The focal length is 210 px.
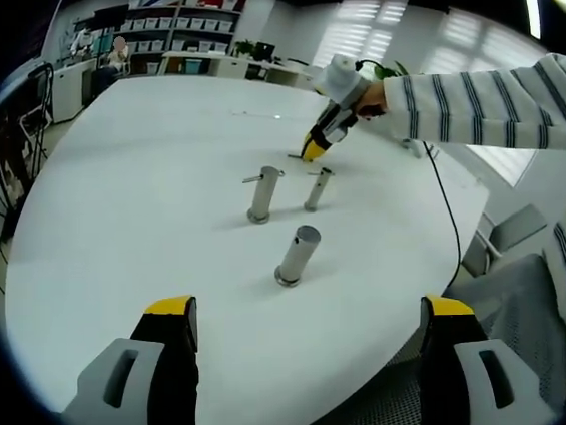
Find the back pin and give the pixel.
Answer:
[263,192]

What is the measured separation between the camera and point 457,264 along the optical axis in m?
0.293

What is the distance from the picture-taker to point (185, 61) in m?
3.410

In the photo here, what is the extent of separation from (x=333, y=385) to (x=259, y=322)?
0.085 metres

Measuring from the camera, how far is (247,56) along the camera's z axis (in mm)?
2644

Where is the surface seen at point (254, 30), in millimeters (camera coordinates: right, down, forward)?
(-819, -4307, 3654)

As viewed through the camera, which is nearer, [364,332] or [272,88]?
[364,332]

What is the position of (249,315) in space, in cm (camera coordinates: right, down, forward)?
(-3.0, 8.8, 16.5)

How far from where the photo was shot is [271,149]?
0.396 meters

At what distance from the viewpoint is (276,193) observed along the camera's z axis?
299mm

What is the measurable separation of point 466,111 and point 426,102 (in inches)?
2.57

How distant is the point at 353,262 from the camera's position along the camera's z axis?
24.1 centimetres

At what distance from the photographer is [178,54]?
1958 millimetres

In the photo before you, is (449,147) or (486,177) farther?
(449,147)

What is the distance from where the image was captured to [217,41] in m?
3.498

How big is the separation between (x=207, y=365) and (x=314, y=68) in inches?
169.16

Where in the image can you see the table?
(120,223)

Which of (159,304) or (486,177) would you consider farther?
(486,177)

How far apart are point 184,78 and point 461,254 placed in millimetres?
1135
